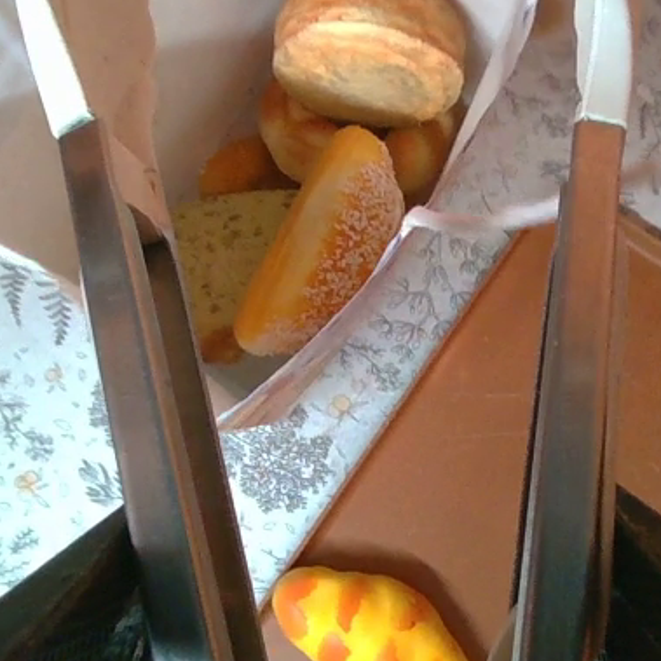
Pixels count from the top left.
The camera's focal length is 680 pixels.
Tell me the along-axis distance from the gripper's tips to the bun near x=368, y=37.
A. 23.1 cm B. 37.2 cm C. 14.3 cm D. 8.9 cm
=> A
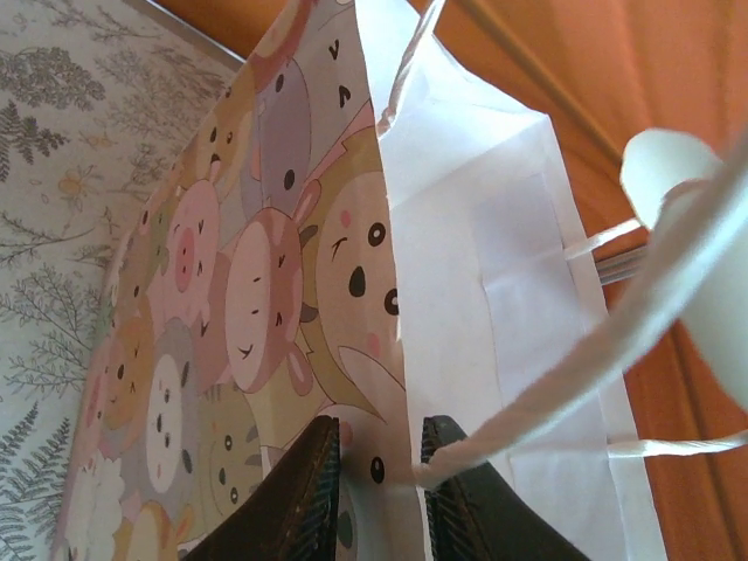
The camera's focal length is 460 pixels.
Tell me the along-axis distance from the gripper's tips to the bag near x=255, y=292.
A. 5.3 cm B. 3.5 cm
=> A
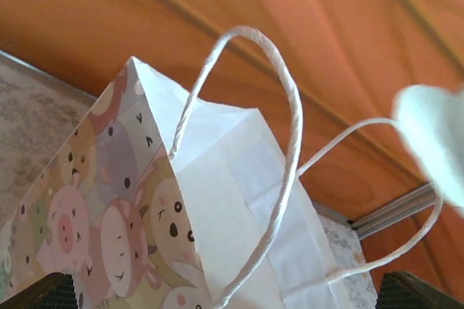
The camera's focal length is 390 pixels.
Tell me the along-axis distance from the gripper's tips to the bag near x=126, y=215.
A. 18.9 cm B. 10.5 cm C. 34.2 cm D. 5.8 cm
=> B
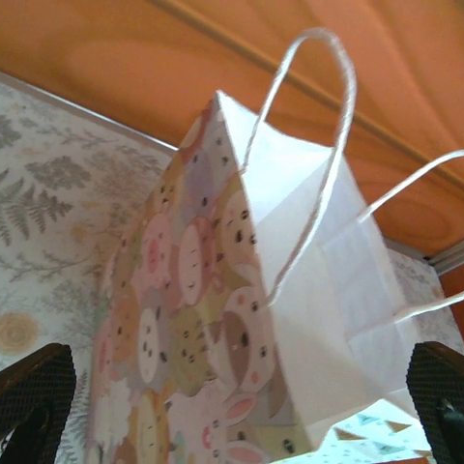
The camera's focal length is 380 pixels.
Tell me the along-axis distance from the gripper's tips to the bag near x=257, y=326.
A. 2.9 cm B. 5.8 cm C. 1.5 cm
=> B
